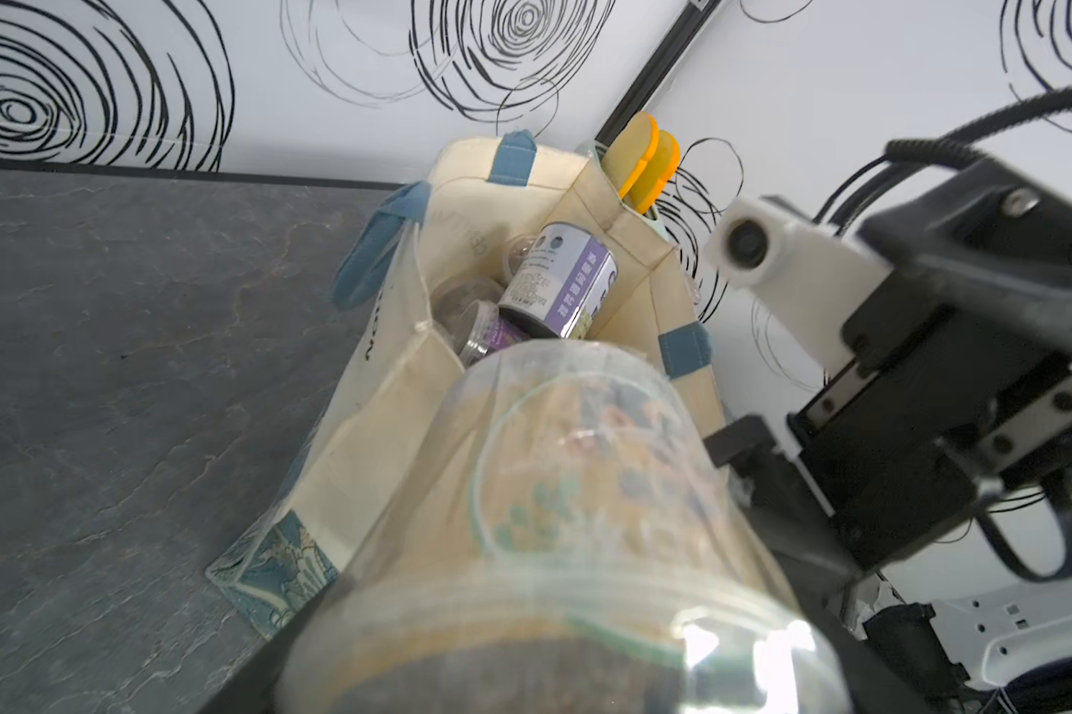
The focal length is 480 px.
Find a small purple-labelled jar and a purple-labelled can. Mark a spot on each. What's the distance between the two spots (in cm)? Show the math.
Small purple-labelled jar: pixel (485, 333), depth ≈ 35.0 cm
Purple-labelled can: pixel (561, 281), depth ≈ 36.6 cm
Offset in the image plane ≈ 6.7 cm
Depth offset = 36.6 − 35.0 = 1.6 cm
Distance = √(offset in the image plane² + depth offset²) = √(6.7² + 1.6²) = 6.9 cm
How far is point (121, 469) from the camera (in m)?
0.299
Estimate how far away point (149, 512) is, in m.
0.294
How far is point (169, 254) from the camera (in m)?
0.403
